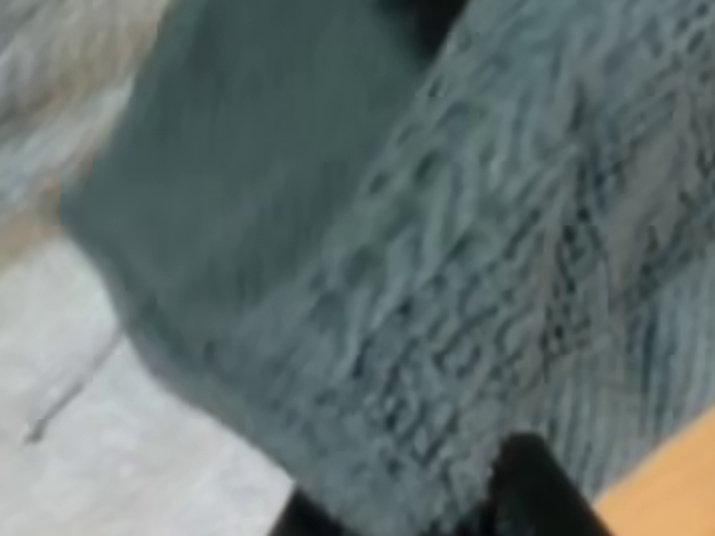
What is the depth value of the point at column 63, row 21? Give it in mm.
About 336 millimetres.
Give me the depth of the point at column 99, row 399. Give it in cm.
It's about 34.8 centimetres away.
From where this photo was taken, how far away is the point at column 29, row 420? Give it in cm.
I'd estimate 34.1 centimetres.
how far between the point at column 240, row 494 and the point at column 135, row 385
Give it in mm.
I'd say 46 millimetres.
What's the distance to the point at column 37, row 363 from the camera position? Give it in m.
It's roughly 0.341 metres from the lens.
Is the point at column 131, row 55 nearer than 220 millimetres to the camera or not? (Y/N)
N
